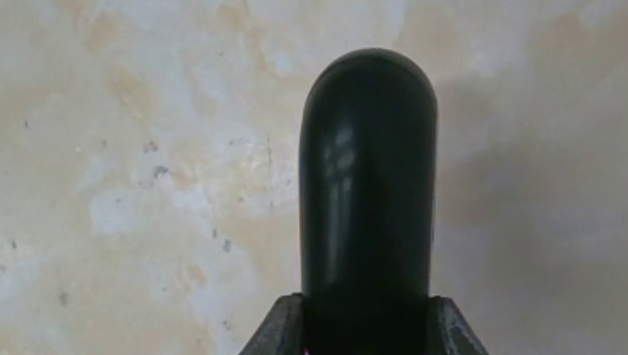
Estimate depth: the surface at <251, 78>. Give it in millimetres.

The surface at <251, 78> has a depth from the camera of 200 mm.

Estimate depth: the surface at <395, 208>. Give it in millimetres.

The surface at <395, 208> has a depth from the camera of 124 mm.

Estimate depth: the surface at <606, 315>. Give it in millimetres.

The surface at <606, 315> has a depth from the camera of 172 mm.

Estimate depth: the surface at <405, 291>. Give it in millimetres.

The surface at <405, 291> has a depth from the camera of 127 mm.

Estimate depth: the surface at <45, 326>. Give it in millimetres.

The surface at <45, 326> has a depth from the camera of 226 mm.

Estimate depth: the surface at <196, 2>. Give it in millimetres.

The surface at <196, 2> has a depth from the camera of 204 mm.

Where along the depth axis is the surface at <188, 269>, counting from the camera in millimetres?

The estimated depth of the surface at <188, 269> from the camera is 209 mm.

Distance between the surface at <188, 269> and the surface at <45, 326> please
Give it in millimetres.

A straight line from the surface at <188, 269> to the surface at <45, 326> would be 52 mm long.

